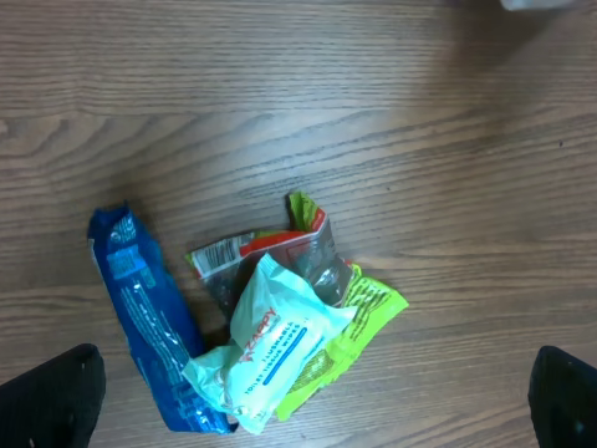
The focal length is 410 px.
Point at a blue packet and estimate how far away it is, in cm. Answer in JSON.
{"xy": [142, 316], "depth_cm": 27.8}
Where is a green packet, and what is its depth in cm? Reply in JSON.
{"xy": [366, 310], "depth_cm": 33.2}
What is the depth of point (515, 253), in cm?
37.5
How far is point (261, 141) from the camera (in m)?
0.318
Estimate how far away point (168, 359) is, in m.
0.288
